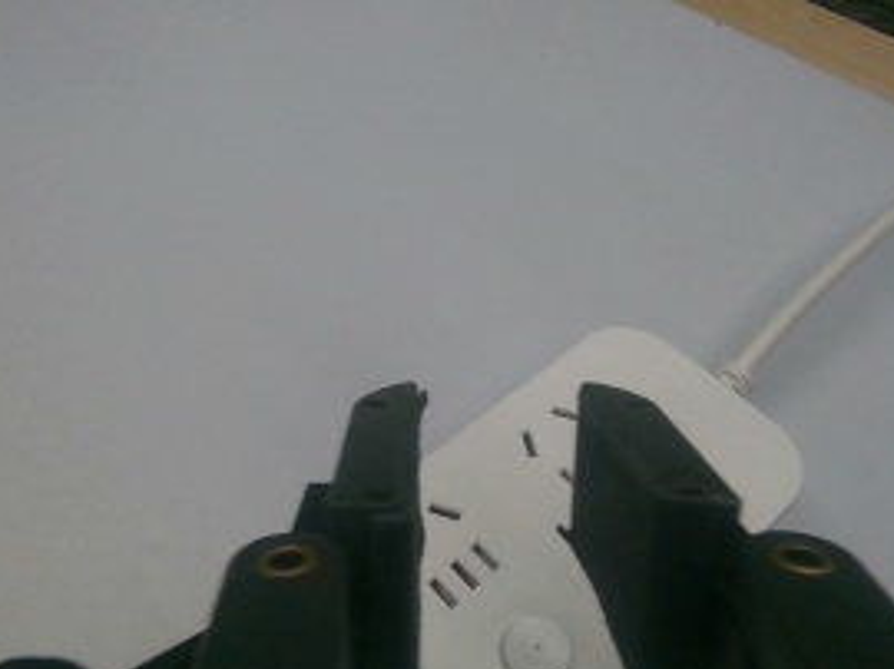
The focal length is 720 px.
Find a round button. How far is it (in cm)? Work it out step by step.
Position in the image: (534, 650)
Opposite edges: (501, 652), (571, 652)
Apparent size = 571 - 501 = 70 px
Real size ≈ 1.4 cm
Distance = focal length × real size / apparent size = 720 × 1.4 / 70 = 14.4 cm
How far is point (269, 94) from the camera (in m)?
0.32
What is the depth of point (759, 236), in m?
0.27
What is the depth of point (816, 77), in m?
0.33
